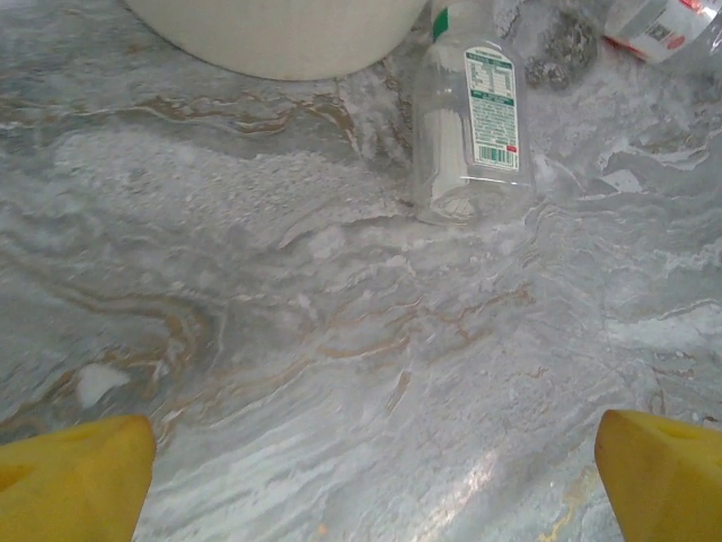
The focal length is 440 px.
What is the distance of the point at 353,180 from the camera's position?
27.0 cm

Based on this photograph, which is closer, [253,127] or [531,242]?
[253,127]

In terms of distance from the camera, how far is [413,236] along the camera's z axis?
0.887 feet

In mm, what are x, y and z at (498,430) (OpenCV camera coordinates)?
(75, 90, 250)

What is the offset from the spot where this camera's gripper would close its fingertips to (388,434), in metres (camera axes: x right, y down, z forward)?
(0.010, 0.051, 0.141)

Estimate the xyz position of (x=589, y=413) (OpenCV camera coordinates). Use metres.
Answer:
(0.136, 0.087, 0.268)

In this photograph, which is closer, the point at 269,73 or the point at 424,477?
the point at 424,477

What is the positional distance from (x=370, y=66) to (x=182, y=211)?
0.159 m

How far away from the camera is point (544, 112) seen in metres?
0.328

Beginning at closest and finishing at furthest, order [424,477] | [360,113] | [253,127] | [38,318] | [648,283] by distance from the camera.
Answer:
[38,318]
[424,477]
[253,127]
[360,113]
[648,283]

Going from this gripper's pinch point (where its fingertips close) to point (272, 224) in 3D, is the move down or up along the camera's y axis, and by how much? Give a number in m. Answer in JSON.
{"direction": "up", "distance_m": 0.062}

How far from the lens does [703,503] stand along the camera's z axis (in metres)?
0.065

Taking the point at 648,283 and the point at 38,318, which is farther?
the point at 648,283

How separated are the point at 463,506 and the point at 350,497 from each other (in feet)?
0.204

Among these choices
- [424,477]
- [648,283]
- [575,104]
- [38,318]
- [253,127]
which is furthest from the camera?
[575,104]

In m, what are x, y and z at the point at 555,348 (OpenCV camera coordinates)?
(0.118, 0.048, 0.275)

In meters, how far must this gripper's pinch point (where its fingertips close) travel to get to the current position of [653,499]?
0.052

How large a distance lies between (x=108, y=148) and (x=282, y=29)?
11.3 centimetres

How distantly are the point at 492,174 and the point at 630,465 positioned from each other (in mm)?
169

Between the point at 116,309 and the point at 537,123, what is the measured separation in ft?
0.980

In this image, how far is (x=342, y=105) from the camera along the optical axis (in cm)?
28.3

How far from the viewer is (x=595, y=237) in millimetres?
308

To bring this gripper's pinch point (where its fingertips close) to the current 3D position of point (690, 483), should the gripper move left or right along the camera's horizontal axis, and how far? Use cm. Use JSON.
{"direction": "right", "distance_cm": 4.8}

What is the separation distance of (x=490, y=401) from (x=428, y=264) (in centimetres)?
8.7

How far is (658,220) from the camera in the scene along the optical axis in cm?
32.8

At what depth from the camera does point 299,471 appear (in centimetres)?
21.8

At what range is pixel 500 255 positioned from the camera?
11.15 inches
